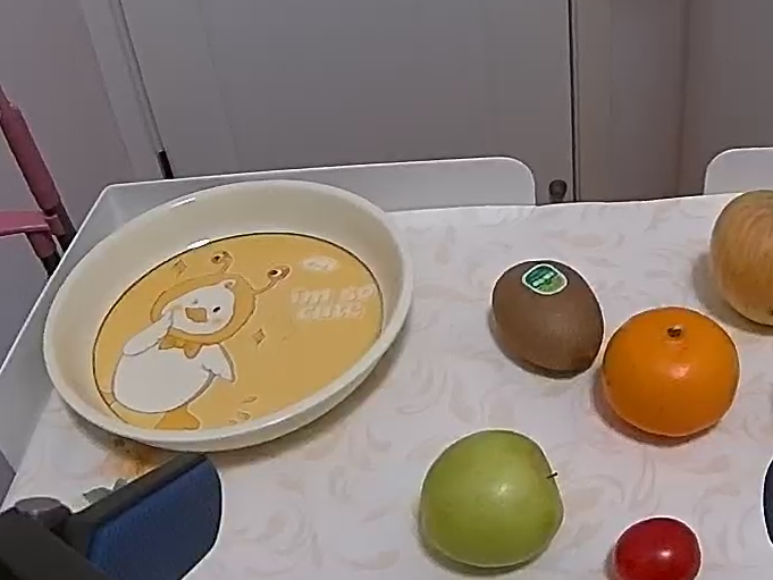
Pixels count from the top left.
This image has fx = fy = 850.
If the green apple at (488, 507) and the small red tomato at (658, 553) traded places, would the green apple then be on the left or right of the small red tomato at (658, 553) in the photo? right
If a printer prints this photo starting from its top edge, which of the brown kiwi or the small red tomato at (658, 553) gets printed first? the brown kiwi
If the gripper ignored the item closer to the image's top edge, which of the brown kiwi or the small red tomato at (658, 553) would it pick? the small red tomato
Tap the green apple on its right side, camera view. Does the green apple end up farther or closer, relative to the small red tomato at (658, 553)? farther
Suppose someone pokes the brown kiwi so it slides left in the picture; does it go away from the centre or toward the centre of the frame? toward the centre
